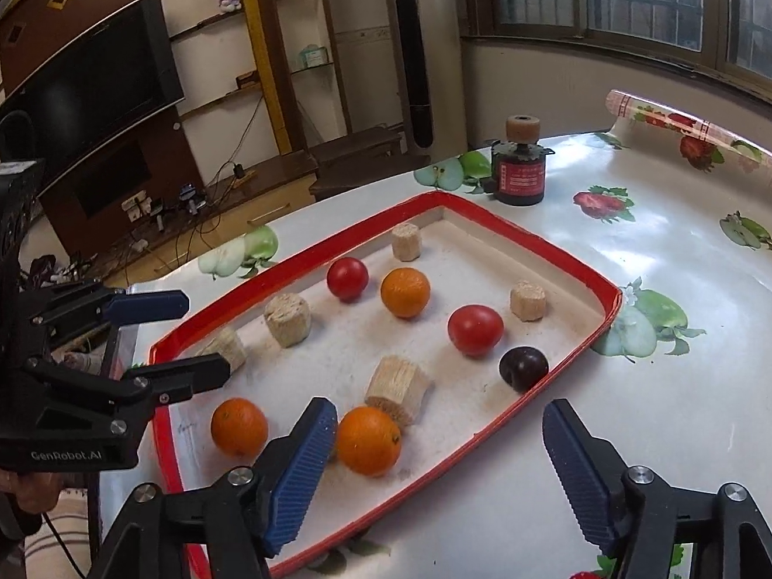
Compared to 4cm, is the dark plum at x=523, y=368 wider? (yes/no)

no

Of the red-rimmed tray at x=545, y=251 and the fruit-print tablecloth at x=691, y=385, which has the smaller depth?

the fruit-print tablecloth

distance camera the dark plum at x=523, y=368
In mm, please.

approximately 194mm

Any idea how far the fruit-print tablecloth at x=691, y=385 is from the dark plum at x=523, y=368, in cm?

approximately 12.0cm

